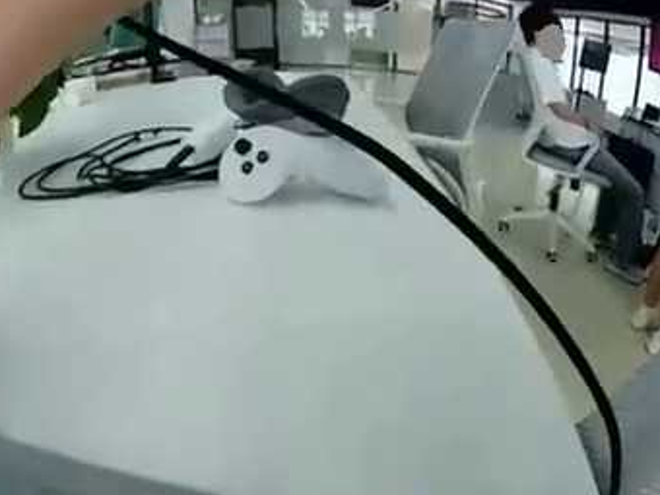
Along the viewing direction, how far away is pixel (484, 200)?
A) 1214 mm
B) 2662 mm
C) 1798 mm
B
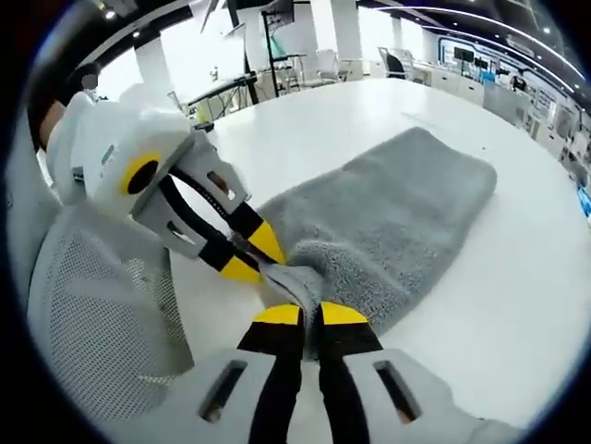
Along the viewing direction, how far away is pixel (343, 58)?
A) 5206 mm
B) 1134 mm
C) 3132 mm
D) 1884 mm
C
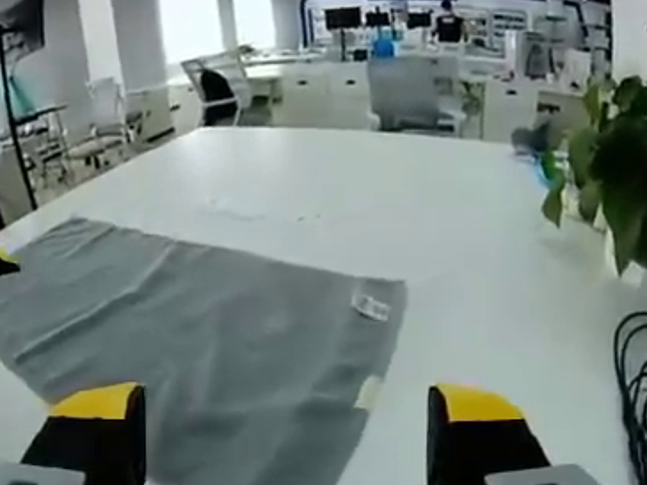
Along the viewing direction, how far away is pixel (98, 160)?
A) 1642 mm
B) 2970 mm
B
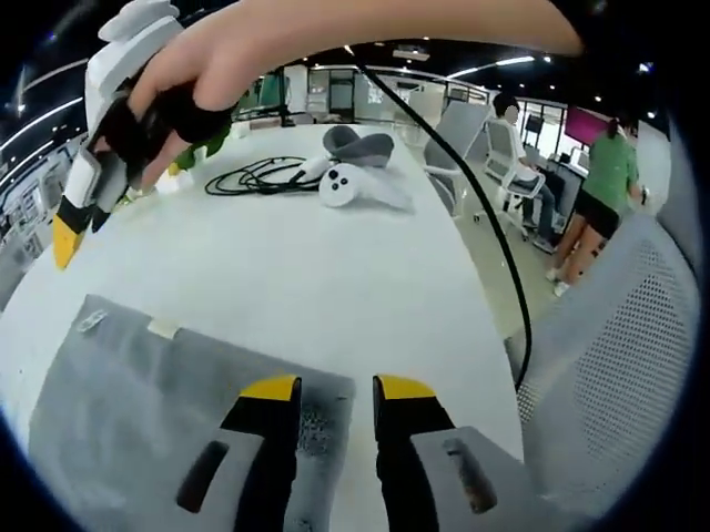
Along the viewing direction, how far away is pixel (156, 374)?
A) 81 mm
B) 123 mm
B
